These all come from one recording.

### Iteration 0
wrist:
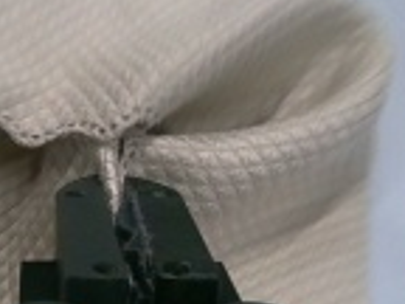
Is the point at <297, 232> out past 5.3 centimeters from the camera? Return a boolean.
true
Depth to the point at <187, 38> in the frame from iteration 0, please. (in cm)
12.1 centimeters from the camera.

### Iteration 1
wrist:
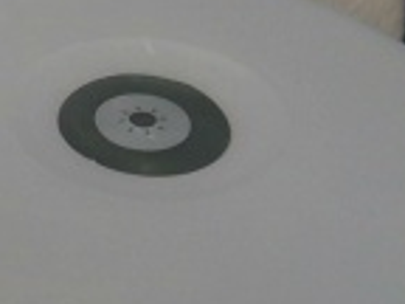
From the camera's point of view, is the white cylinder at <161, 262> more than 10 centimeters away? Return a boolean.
false
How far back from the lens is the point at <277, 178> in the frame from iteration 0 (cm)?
It's 11.3 centimeters away.

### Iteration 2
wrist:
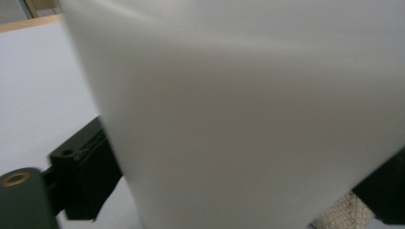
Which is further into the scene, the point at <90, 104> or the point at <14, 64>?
It's the point at <14, 64>.
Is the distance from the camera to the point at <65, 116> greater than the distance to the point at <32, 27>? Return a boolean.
false
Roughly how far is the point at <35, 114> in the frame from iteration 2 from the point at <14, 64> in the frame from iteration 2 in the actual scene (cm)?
About 9.8 centimeters.

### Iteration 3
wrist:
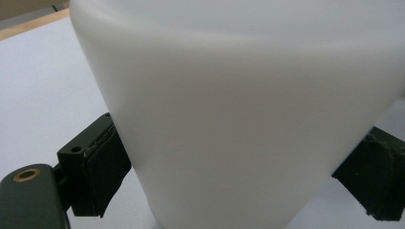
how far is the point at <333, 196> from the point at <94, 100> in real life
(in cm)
About 21.4 centimeters.
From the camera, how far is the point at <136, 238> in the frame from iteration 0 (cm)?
Roughly 9.2 centimeters from the viewpoint.
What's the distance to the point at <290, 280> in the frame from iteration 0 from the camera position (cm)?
11.8 centimeters, roughly.
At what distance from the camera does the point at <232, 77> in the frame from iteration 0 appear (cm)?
Approximately 12.2 centimeters.
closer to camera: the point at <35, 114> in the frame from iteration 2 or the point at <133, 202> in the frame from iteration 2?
The point at <133, 202> in the frame from iteration 2 sits closer.
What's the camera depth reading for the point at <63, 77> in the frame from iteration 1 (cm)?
Looks like 7.5 centimeters.
